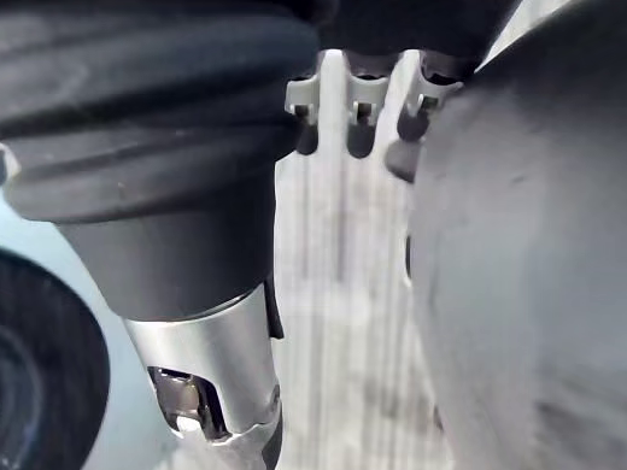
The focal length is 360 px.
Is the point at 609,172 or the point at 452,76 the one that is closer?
the point at 609,172

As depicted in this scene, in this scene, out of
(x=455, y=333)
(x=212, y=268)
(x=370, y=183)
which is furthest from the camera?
(x=370, y=183)

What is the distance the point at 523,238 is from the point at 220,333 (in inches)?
2.55

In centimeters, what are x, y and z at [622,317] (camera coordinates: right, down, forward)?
(5.0, 1.3, 5.7)

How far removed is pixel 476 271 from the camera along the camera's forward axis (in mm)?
85

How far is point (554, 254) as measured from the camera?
0.068 m

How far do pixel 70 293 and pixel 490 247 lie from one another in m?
0.630

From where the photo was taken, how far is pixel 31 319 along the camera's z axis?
51.4 cm

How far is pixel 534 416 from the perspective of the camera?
6.9cm

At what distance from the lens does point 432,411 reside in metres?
0.584

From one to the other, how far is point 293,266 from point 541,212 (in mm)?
591

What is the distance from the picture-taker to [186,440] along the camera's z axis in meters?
0.083

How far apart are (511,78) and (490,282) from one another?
0.052 meters

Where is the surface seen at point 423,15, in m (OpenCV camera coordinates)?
(0.023, -0.045, 0.075)

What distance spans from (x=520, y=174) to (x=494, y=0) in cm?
3.5

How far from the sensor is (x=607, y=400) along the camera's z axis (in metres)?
0.058

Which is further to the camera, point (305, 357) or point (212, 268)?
point (305, 357)

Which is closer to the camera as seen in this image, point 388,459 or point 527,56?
point 527,56

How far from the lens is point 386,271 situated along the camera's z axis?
1.942ft

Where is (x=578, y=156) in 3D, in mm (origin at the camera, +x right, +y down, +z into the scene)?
(50, -15, 69)

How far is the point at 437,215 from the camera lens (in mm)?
102

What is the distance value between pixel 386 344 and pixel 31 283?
53.5cm

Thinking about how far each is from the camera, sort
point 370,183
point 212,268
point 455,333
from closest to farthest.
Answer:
1. point 212,268
2. point 455,333
3. point 370,183
